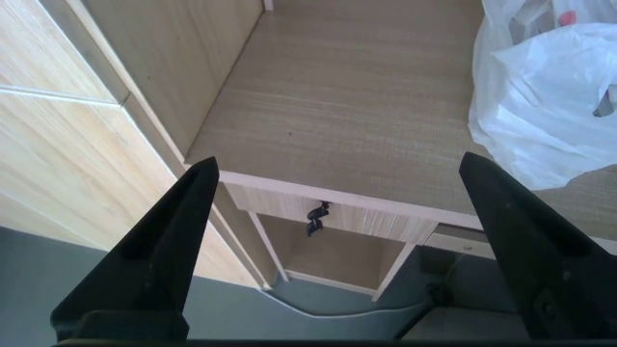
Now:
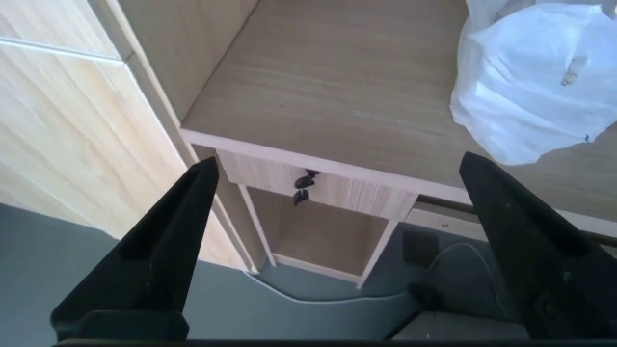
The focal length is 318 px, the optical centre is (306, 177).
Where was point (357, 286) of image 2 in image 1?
[372, 299]
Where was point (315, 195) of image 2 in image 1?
[329, 222]
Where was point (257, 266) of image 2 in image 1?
[270, 282]
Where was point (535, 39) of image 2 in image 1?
[566, 59]
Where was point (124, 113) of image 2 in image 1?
[125, 152]
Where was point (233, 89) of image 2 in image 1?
[238, 117]
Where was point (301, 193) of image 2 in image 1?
[314, 223]
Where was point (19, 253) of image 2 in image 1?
[30, 277]
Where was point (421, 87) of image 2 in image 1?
[436, 105]
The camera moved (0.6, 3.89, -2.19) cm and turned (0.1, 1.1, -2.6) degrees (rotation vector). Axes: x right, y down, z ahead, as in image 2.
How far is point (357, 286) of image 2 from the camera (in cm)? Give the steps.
In image 1: (372, 299)
Lens distortion: small
With the camera's turn undone = (372, 299) rotated by (-0.1, -1.1, 2.6) degrees = (360, 302)
Shift in y = 302 - 286 = 16 px
Pixels from centre = 302 - 177 = 125 px
Depth = (focal length * move down - pixels from centre * move ahead) / shift = (318 * 3.89 - 125 * (-2.19)) / 16 = (1237.02 - (-273.75)) / 16 = 1510.77 / 16 = 94.4 cm
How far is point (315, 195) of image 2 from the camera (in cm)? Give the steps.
In image 1: (329, 222)
Lens distortion: small
With the camera's turn undone = (329, 222) rotated by (-0.1, -1.1, 2.6) degrees = (321, 223)
Shift in y = 223 - 195 = 28 px
Pixels from centre = 223 - 177 = 46 px
Depth = (focal length * move down - pixels from centre * move ahead) / shift = (318 * 3.89 - 46 * (-2.19)) / 28 = (1237.02 - (-100.74)) / 28 = 1337.76 / 28 = 47.8 cm
